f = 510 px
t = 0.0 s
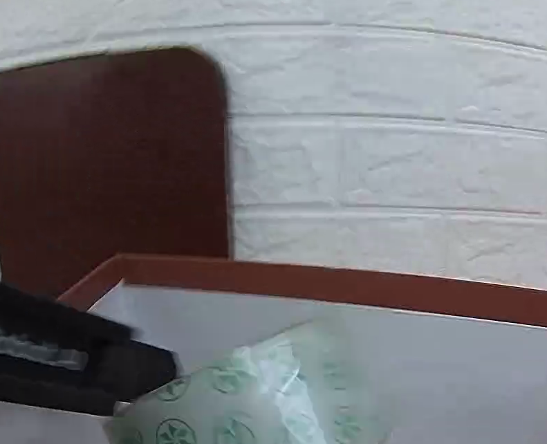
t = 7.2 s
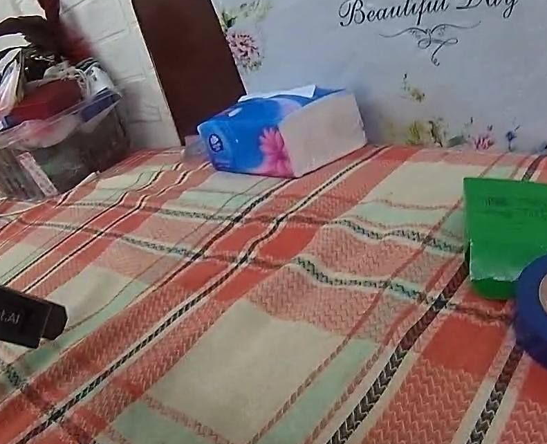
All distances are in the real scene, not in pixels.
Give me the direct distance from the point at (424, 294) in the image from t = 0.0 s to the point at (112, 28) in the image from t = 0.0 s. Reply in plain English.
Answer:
The distance separating the point at (424, 294) in the image from t = 0.0 s and the point at (112, 28) in the image from t = 0.0 s is roughly 31.3 cm.
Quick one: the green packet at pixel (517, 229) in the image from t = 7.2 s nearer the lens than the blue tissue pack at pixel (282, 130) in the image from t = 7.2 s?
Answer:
yes
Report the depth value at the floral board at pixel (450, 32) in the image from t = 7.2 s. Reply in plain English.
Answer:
From the lens, the floral board at pixel (450, 32) in the image from t = 7.2 s is about 40.5 cm away.
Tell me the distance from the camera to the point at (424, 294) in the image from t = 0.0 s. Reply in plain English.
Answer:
The distance from the camera to the point at (424, 294) in the image from t = 0.0 s is 23.1 cm.
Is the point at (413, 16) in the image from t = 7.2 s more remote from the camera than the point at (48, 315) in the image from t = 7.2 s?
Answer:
yes
